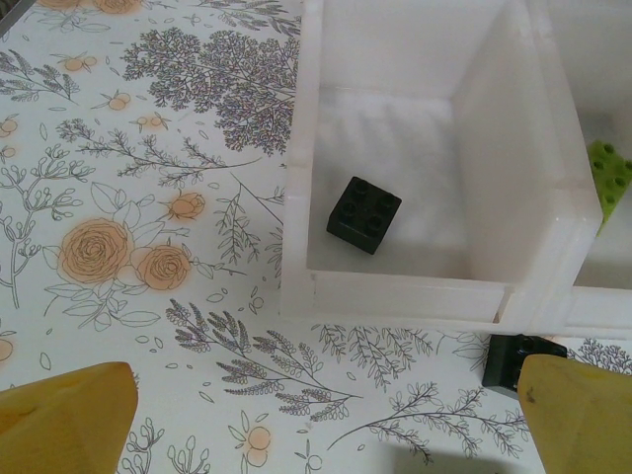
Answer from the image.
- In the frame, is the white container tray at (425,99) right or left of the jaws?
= right
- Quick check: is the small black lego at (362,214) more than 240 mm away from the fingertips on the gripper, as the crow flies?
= no
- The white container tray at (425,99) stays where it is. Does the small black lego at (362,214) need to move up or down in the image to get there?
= up
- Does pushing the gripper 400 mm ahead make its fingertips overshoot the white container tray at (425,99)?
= yes
